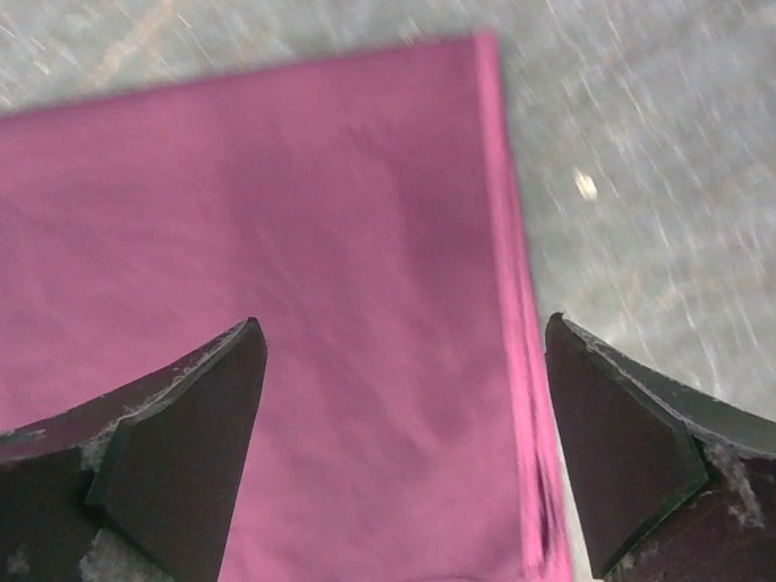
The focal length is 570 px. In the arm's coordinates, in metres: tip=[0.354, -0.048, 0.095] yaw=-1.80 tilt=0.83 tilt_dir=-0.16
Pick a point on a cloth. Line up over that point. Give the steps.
Cloth: at (291, 195)
Where the gripper would land: (422, 295)
Gap right in the image ≈ -0.056 m
Gap up in the image ≈ 0.042 m
Image right, in the arm's axes = (cos(yaw), sin(yaw)) = (cos(-1.80), sin(-1.80)) = (-0.227, -0.974)
Image up, in the arm's axes = (-sin(yaw), cos(yaw)) = (0.974, -0.227)
Move = gap right × image right + gap up × image up = -0.056 × (-0.227, -0.974) + 0.042 × (0.974, -0.227) = (0.054, 0.045) m
Target = tip + move = (0.354, -0.048) + (0.054, 0.045) = (0.408, -0.003) m
Length of the move = √(0.054² + 0.045²) = 0.070 m
Lined up already (within 0.02 m)? 0.070 ≥ 0.02, so no
